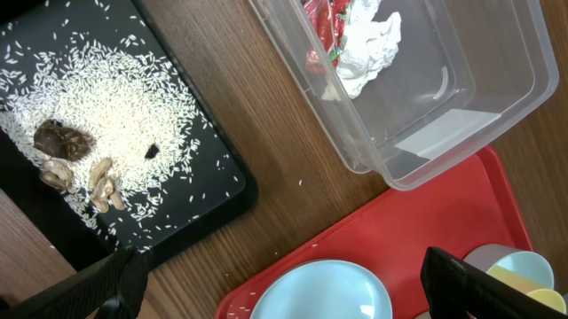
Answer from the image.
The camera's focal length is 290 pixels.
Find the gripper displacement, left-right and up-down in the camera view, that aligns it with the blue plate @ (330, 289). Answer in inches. Right by 2.3 in and down by 9.2 in
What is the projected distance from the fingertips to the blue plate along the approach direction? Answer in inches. 7.2 in
